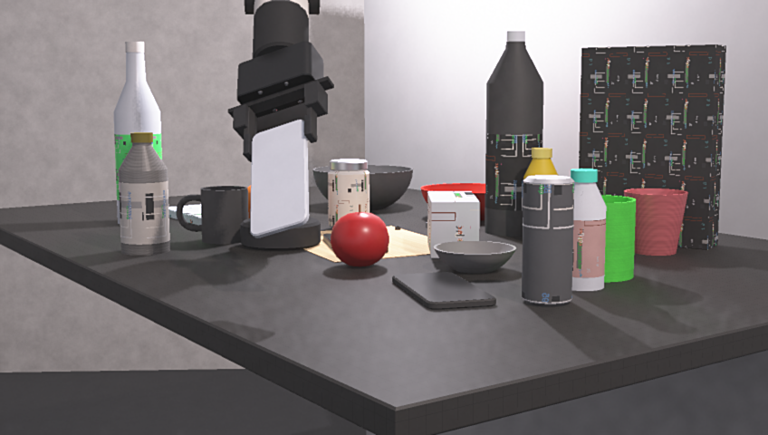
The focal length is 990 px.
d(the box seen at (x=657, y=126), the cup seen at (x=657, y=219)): 0.15 meters
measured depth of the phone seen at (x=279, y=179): 1.09 meters
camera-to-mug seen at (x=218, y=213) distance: 1.45 meters
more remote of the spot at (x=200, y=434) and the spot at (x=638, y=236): the spot at (x=200, y=434)
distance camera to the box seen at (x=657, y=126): 1.41 meters
